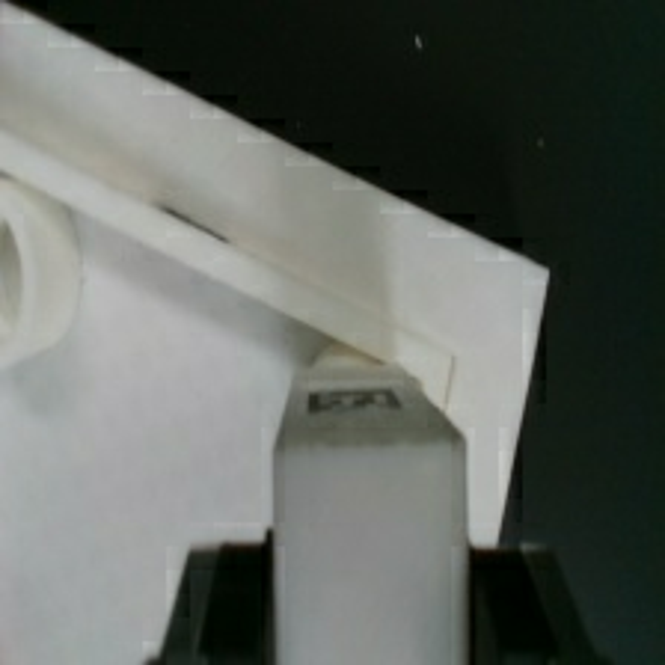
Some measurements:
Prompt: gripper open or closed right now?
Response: closed on a white block

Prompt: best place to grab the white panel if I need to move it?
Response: by its raised rim

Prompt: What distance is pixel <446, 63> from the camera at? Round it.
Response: It's about 16 centimeters away.

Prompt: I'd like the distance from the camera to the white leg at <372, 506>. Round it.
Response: 7 centimeters, roughly.

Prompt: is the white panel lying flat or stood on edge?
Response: It's lying flat on the dark surface.

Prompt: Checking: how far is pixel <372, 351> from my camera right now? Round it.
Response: 14 centimeters, roughly.

